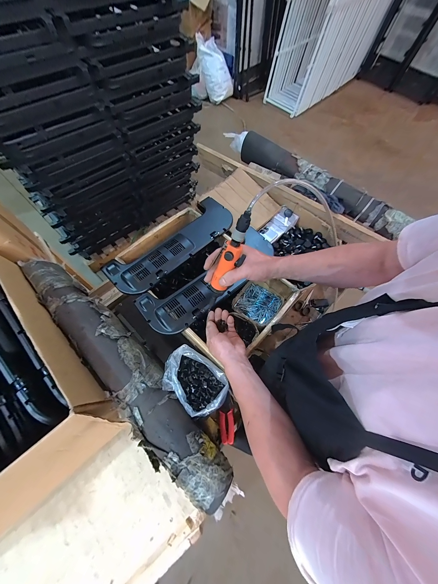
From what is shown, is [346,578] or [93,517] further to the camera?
[93,517]

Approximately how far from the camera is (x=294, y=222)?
89.8cm

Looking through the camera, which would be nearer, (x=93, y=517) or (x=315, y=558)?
(x=315, y=558)

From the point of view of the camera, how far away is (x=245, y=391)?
446mm

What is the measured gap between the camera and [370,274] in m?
0.423

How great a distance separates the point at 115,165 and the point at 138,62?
0.564m

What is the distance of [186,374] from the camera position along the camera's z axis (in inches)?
23.03

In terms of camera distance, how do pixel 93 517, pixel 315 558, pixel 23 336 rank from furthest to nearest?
pixel 93 517
pixel 23 336
pixel 315 558

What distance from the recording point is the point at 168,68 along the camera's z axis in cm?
106.5

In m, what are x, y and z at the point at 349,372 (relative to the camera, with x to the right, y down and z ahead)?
(0.185, 0.114, 0.295)

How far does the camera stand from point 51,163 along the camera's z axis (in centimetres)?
101.1

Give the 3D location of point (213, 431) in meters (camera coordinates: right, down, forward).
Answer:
(-0.019, 0.450, 0.674)

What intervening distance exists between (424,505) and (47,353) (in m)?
0.637

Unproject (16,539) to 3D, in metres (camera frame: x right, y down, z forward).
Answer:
(-0.523, 0.640, 0.539)

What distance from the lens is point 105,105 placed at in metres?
0.968

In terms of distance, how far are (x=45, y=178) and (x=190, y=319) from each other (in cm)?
111.5

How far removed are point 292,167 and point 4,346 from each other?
116.4cm

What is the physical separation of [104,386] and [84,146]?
3.853 ft

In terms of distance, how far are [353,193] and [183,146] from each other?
1.312m

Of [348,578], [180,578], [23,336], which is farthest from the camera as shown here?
[180,578]

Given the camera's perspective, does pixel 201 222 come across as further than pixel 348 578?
Yes

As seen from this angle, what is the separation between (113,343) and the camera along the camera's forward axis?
0.569 metres

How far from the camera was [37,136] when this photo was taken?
2.986 ft
